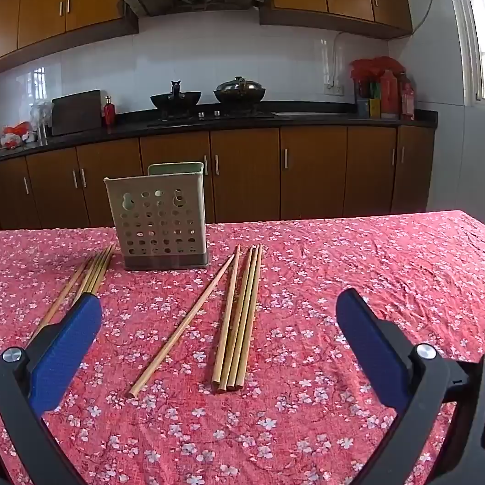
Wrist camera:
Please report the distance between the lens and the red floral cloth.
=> 0.158m
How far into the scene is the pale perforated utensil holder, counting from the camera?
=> 0.367m
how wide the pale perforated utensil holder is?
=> 0.127m
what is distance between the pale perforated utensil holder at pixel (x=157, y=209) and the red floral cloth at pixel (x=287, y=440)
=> 0.305m
